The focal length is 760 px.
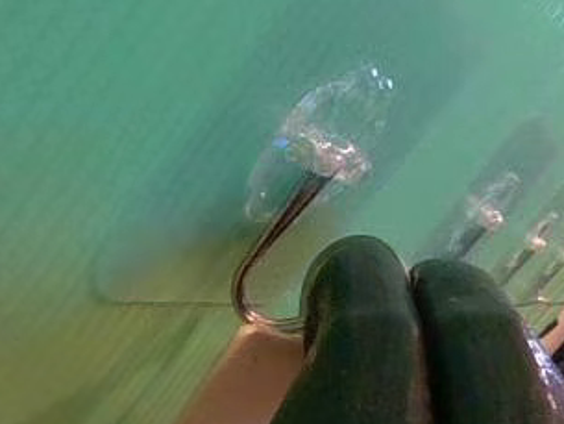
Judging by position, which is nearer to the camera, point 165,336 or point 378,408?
point 378,408

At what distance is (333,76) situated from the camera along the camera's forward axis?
10.1cm

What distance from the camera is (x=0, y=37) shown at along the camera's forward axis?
0.068 metres

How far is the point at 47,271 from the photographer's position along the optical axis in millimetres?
88

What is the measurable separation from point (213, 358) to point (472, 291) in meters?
0.054

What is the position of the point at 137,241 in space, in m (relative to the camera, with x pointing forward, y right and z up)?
(0.095, -0.018, -0.004)

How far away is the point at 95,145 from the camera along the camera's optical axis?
8.1cm

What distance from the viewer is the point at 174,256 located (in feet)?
0.334

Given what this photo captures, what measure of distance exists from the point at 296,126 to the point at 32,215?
37mm

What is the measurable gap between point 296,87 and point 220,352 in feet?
0.160

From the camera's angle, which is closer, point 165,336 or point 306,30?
point 306,30

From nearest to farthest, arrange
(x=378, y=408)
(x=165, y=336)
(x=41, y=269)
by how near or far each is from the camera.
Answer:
(x=378, y=408) → (x=41, y=269) → (x=165, y=336)

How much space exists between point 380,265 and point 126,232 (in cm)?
3.1

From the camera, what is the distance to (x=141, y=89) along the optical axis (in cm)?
8.1

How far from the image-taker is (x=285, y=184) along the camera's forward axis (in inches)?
4.27

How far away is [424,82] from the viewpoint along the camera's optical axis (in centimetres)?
11.6

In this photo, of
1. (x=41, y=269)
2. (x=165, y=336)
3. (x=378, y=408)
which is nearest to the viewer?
(x=378, y=408)

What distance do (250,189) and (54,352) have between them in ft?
0.106

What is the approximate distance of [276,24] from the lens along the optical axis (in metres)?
0.088

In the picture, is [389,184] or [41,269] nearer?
[41,269]

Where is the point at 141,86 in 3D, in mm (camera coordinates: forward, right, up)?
(80, -15, 13)

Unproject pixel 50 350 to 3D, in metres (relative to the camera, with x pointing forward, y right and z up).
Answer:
(0.097, -0.029, -0.017)
